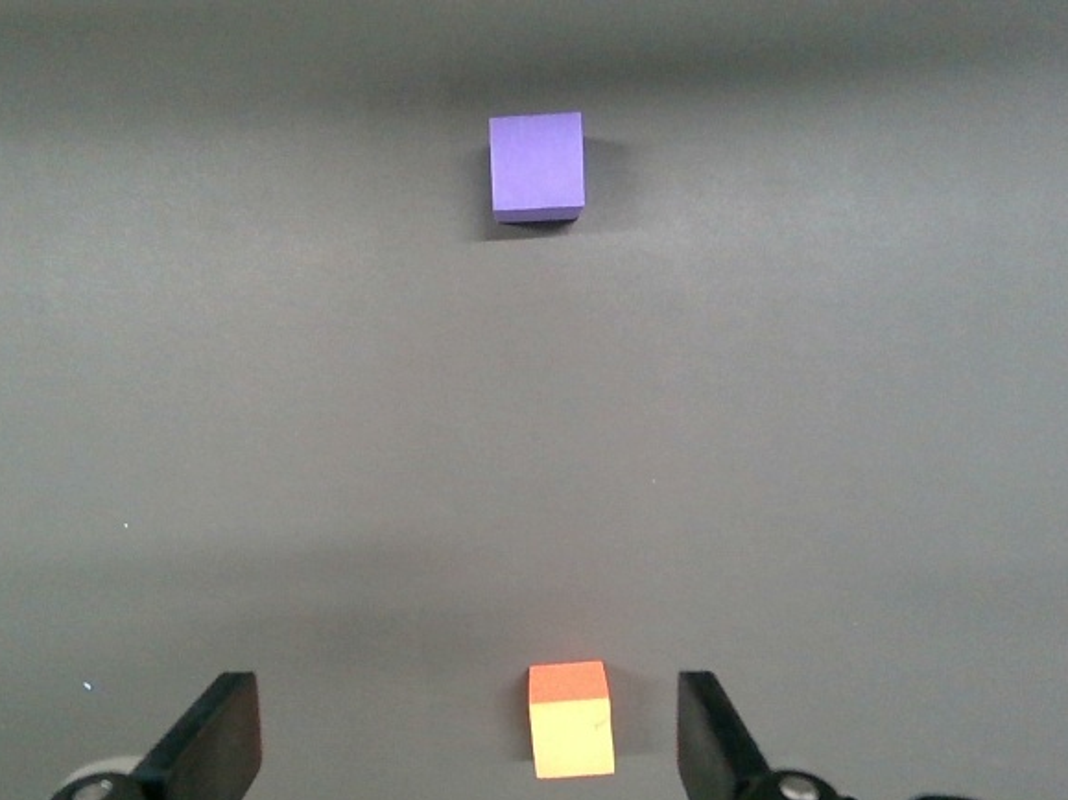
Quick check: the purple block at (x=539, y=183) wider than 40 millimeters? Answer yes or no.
yes
